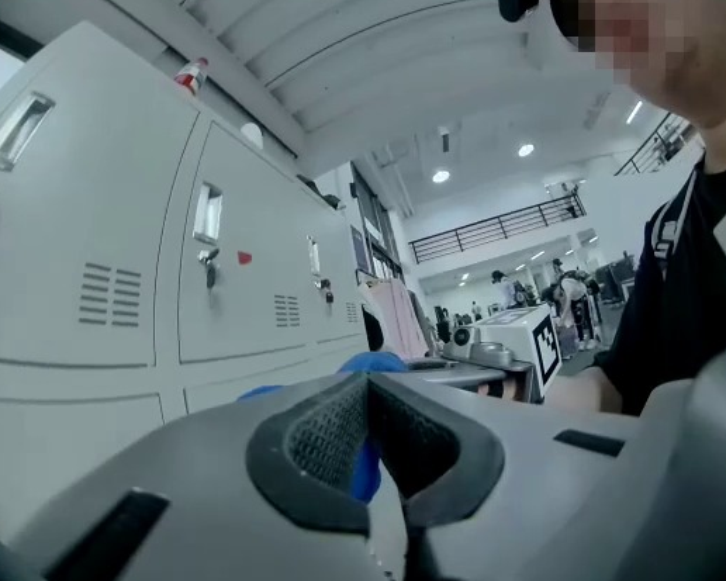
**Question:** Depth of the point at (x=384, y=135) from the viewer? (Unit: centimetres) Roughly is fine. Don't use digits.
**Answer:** one hundred twenty-six centimetres

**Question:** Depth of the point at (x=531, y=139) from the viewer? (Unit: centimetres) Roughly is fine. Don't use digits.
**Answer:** three hundred forty-six centimetres

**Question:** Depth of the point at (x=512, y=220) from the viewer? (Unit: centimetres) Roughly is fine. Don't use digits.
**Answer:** four hundred seventy-four centimetres

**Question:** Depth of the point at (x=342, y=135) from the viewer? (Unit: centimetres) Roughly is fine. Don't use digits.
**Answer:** one hundred thirty-three centimetres

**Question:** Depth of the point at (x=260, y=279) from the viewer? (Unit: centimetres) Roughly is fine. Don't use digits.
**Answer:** thirty-six centimetres

